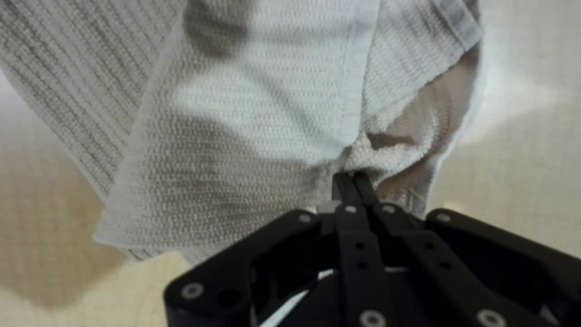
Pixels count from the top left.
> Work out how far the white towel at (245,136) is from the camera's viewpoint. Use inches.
I'd say 6.4 inches.
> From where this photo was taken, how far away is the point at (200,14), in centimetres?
That's 15.0 centimetres.
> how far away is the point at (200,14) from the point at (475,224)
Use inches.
I'd say 5.6 inches.
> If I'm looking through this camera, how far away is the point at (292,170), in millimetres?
Its depth is about 170 millimetres.
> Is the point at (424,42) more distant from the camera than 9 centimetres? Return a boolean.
True
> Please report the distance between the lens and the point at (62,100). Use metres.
Somewhere near 0.169 metres.
